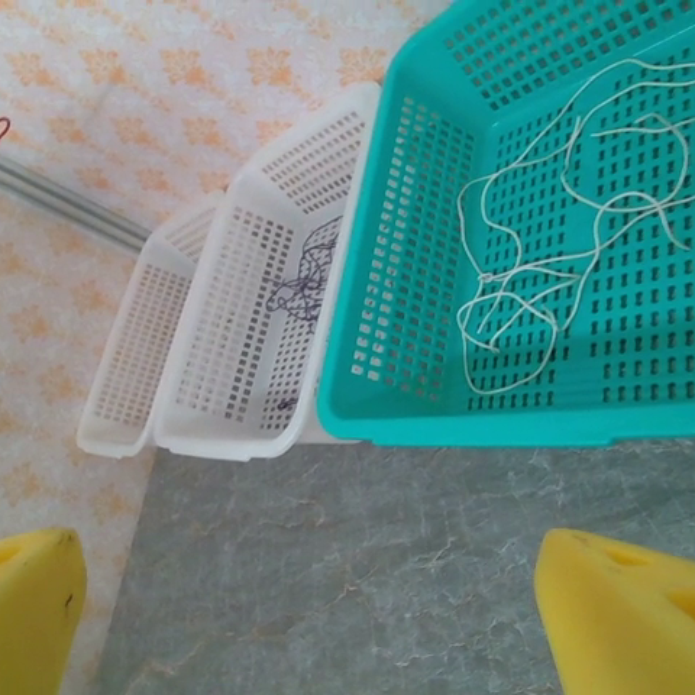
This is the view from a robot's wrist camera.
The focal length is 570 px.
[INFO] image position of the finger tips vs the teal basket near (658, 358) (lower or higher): lower
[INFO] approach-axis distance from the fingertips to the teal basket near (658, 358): 8.6 inches
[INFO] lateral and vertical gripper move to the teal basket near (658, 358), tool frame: right by 7.9 inches and down by 3.0 inches
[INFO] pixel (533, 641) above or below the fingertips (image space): below
